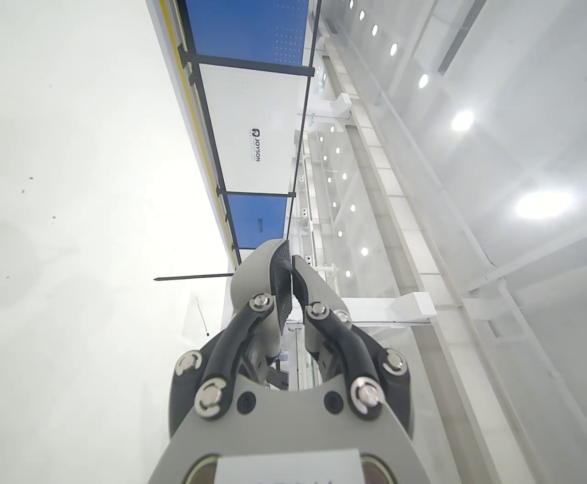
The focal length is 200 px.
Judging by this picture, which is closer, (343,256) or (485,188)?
(485,188)

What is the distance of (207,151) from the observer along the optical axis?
1.89 m

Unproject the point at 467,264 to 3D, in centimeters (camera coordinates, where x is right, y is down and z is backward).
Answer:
(255.9, 24.8, -289.4)

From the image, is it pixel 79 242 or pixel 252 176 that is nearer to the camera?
pixel 79 242

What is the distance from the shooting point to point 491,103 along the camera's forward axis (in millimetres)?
2734

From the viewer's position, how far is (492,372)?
2517 mm

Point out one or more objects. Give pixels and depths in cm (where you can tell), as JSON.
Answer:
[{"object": "bag", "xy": [191, 315], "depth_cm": 45.9}, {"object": "zip tie", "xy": [192, 276]}]

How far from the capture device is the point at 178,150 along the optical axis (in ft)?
1.12

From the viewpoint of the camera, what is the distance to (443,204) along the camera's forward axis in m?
3.27

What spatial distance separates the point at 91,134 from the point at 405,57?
5.88m

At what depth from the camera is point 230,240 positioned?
3.01m

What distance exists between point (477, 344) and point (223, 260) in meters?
3.62

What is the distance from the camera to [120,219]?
0.740 ft

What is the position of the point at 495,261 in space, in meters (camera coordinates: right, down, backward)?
(2.673, 0.181, -2.601)

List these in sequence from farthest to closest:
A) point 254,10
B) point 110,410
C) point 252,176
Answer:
point 252,176, point 254,10, point 110,410

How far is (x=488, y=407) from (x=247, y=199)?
3.74 m

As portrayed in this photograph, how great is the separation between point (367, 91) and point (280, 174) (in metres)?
4.70

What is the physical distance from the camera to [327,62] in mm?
5582
